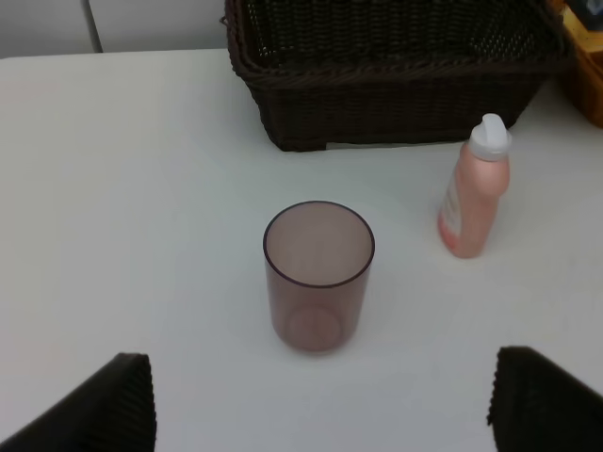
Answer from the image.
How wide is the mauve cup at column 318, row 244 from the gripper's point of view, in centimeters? 6.2
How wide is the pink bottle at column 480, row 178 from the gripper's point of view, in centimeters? 4.1
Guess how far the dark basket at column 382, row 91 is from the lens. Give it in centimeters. 49.1
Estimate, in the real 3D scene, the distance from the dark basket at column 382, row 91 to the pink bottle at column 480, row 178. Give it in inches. 5.0
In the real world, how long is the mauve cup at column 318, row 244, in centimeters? 10.5
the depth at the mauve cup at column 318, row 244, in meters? 0.399
